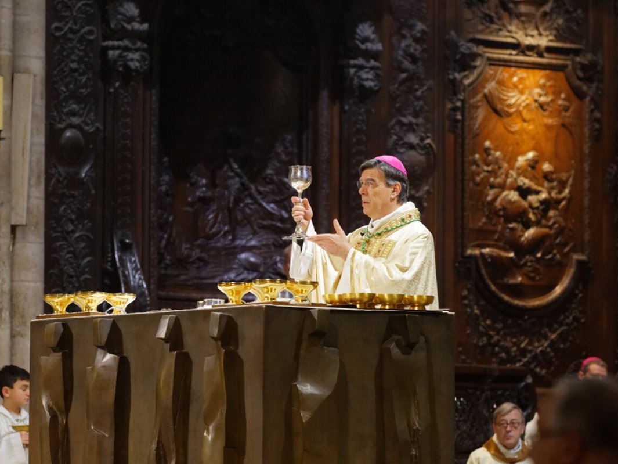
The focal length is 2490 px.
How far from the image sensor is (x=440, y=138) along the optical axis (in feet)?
64.7

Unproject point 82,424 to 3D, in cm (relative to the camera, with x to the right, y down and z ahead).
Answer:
(-90, 77, 994)

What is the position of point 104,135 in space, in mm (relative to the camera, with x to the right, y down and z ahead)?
(-1458, -686, 17754)

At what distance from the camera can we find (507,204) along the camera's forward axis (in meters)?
20.3

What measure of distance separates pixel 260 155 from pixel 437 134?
145 centimetres

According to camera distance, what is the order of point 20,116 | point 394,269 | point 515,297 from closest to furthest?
1. point 394,269
2. point 20,116
3. point 515,297

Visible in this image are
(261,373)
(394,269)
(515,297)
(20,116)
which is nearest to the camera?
(261,373)

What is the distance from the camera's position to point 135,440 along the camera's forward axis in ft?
30.5

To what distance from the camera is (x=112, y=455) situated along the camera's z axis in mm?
9346

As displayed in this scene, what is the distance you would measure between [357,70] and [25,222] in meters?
3.13

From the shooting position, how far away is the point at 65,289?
56.7 feet

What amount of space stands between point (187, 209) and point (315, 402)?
11.3m

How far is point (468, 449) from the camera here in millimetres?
18169

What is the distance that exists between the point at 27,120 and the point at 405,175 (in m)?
6.23

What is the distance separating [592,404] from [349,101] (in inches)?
570

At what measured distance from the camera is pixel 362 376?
8.08 metres

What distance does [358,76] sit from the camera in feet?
61.9

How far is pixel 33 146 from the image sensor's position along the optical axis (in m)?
17.4

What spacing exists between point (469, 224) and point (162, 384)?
451 inches

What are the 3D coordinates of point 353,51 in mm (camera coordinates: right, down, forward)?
(339, -1366, 18937)

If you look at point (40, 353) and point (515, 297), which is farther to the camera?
point (515, 297)

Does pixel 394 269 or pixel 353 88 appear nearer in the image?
pixel 394 269

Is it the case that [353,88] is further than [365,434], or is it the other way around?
[353,88]
